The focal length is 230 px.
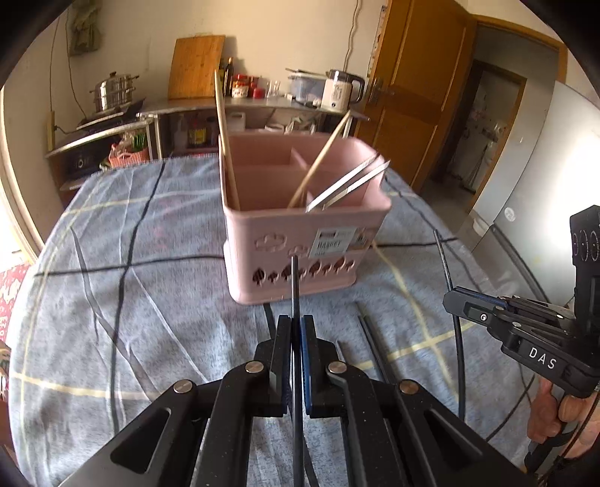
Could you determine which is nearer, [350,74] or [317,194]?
[317,194]

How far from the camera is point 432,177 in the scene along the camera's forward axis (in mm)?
2613

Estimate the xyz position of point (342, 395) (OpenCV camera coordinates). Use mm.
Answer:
(16, 46, 69)

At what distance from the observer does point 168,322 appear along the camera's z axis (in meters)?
0.192

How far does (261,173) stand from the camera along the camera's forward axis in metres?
0.179

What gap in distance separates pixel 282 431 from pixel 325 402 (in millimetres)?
124

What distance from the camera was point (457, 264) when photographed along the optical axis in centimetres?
32.4

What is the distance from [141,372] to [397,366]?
0.245 meters

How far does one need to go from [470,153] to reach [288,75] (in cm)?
308.7

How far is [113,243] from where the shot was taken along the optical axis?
24.1 cm

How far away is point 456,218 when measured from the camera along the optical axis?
2060mm

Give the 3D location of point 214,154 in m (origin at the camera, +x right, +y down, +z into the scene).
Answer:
(-0.184, -0.241, 0.449)

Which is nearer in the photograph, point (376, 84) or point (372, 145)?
point (376, 84)

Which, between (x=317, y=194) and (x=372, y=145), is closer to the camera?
(x=317, y=194)

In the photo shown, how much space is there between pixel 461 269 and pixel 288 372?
0.366 m

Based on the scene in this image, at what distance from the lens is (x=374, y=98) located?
1056mm

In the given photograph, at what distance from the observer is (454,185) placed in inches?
110.81

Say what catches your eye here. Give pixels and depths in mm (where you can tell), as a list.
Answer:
- cloth-covered table (113, 300): 192 mm
- black chopstick (295, 285)
- pink utensil basket (304, 229): 179 mm
- counter (240, 105): 900 mm
